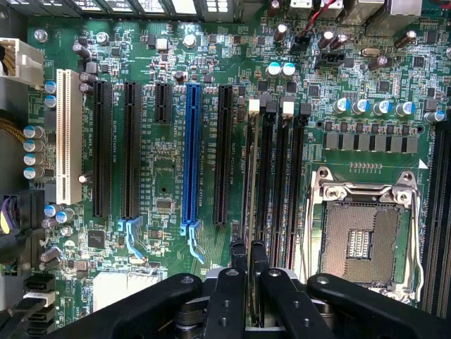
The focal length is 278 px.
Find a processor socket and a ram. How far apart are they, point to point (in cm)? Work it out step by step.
Processor socket: at (363, 236), depth ≈ 18.6 cm
Ram: at (252, 177), depth ≈ 18.2 cm
Gap across the image ≈ 8.6 cm
Depth gap = 18.6 - 18.2 = 0.4 cm
Straight-line distance = √(gap across the image² + depth gap²) = √(8.6² + 0.4²) = 8.6 cm
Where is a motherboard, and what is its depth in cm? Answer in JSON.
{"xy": [170, 177], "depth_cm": 19.0}
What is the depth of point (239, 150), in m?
0.186
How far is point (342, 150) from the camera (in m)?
0.183
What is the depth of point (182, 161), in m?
0.188
